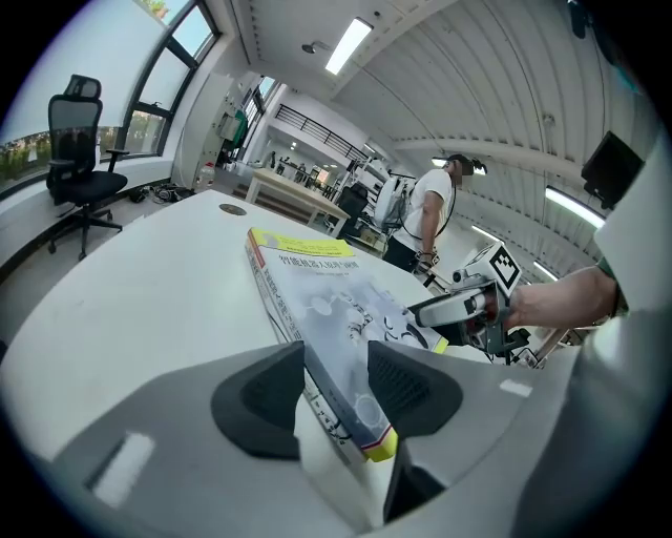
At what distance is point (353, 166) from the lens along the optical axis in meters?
3.565

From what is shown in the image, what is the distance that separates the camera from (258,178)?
3.719 ft

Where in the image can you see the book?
(327, 299)

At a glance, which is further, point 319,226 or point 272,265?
point 319,226

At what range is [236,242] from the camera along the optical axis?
0.666 feet

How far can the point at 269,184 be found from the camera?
119.9 cm

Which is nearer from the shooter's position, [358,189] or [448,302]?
[448,302]

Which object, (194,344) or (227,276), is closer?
(194,344)

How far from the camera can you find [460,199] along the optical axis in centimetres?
369.8

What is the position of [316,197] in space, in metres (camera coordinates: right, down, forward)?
(-0.178, -0.729, 1.594)

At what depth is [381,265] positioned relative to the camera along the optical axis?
0.540 m

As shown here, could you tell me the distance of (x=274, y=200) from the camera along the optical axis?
121.67 inches

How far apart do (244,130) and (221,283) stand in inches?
184.99

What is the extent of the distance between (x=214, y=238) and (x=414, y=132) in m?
4.053

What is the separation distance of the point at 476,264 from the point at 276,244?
29.4 cm

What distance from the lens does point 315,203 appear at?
4.697ft

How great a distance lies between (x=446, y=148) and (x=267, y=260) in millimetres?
3607

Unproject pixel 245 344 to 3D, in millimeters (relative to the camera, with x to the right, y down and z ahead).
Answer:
(-66, 59, 102)
